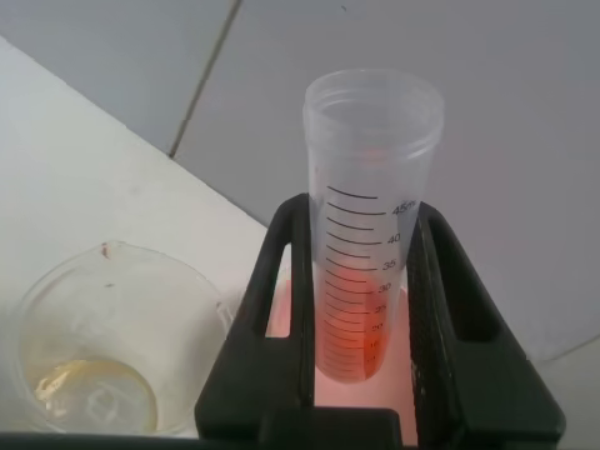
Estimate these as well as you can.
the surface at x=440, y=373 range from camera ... 2.9 in
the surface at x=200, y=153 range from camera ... 14.4 in
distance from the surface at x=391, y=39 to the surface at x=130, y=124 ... 9.4 in
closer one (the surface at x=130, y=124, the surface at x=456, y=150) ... the surface at x=456, y=150
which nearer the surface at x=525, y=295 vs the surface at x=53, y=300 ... the surface at x=53, y=300
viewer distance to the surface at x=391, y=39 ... 10.5 in
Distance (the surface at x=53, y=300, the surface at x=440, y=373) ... 9.7 in
